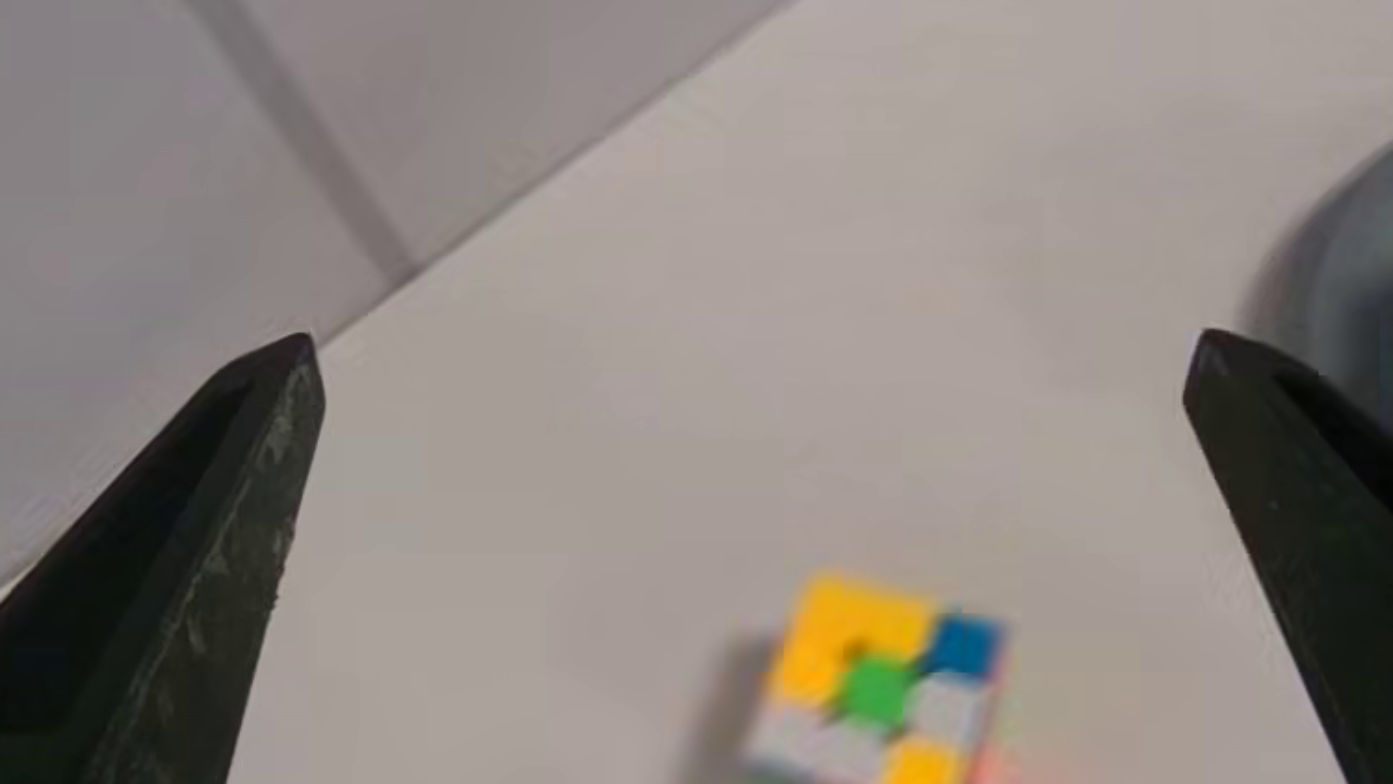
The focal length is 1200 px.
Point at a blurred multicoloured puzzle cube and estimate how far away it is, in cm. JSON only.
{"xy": [879, 714], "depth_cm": 31.4}
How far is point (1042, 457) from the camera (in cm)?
39.9
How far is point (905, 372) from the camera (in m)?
0.429
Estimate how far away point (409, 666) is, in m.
0.420
